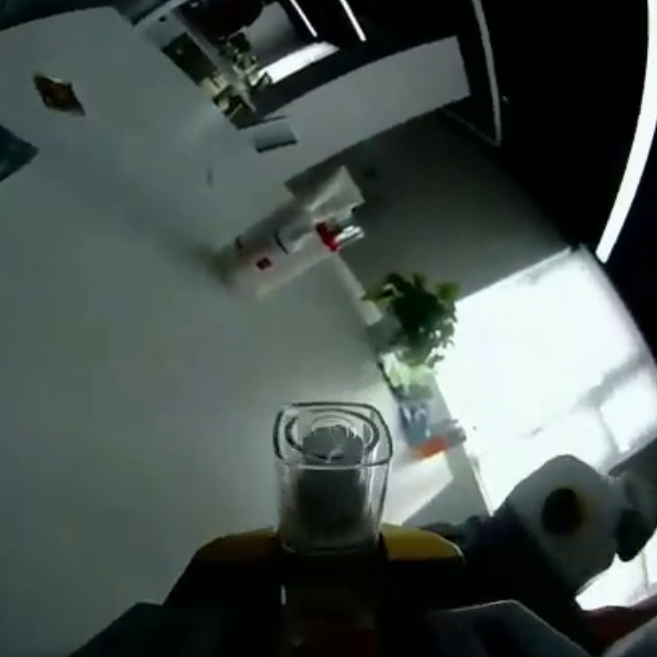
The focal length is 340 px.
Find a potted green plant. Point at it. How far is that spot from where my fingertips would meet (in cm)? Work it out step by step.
Where the fingertips would meet: at (324, 505), depth ≈ 12.4 cm
Potted green plant: at (418, 323), depth ≈ 121.7 cm
Forward = object depth - fingertip depth = 121.7 - 12.4 = 109.3 cm
Right of the fingertips ≈ 32.2 cm
Down from the fingertips ≈ -23.1 cm
Straight-line distance = sqrt(forward^2 + right^2 + down^2) = sqrt(109.3^2 + 32.2^2 + (-23.1)^2) = 116.3 cm
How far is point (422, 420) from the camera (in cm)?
105.8
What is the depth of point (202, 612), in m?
0.061
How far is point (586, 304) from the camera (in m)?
2.194
